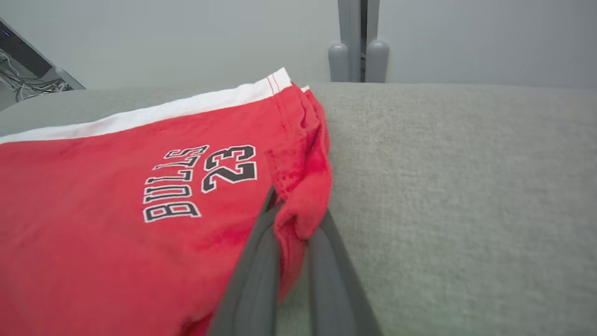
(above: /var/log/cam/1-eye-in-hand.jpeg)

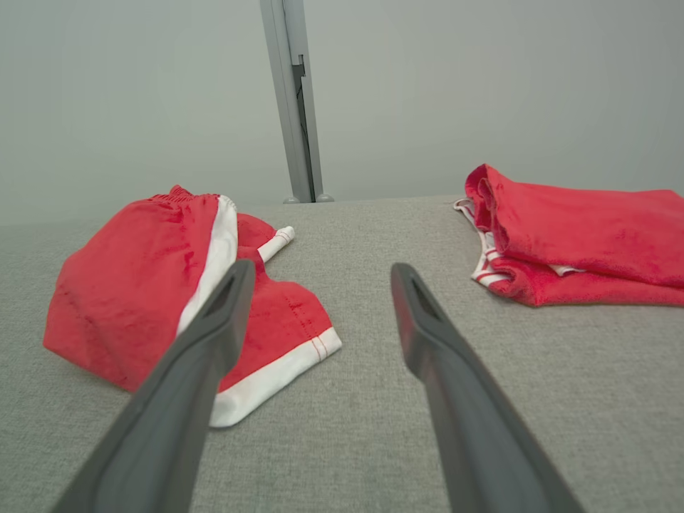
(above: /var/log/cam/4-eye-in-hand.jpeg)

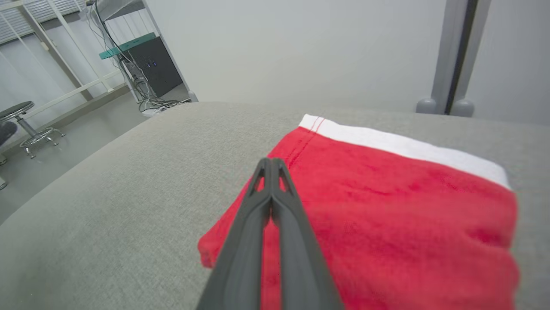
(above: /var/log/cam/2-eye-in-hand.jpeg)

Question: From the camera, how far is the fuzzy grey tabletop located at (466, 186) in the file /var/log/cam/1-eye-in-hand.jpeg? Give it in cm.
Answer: ~12.7 cm

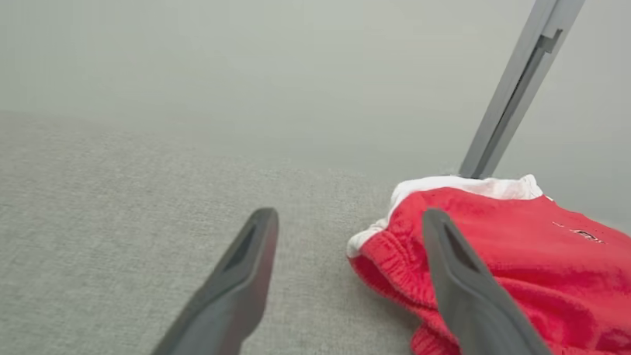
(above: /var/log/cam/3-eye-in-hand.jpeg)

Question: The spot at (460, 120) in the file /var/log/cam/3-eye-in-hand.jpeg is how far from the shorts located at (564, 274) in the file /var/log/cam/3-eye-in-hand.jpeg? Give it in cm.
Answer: ~43.6 cm

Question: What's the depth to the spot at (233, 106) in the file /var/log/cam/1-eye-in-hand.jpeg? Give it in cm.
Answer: ~21.3 cm

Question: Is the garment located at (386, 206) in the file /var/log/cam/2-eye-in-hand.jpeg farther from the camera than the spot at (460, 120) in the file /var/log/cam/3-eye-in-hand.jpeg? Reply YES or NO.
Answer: NO

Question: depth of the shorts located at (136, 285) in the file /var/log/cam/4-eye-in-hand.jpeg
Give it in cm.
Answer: ~19.1 cm

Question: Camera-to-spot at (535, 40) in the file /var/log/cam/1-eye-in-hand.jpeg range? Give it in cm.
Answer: ~31.7 cm

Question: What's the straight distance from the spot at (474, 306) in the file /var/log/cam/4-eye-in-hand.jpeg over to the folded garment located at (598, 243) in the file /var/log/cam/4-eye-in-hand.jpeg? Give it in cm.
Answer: ~10.5 cm

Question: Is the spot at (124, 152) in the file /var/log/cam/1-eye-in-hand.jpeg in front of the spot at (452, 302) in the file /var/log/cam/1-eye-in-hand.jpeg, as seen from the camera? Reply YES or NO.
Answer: NO

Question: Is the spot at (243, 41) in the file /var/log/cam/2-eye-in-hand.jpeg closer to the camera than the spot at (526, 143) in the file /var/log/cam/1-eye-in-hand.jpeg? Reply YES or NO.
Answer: NO

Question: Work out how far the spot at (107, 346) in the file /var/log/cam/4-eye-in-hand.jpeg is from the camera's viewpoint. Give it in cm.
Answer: ~18.4 cm

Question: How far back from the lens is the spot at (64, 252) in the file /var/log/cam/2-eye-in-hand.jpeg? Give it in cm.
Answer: ~22.1 cm

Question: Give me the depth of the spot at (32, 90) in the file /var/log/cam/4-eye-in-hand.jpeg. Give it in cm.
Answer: ~62.4 cm

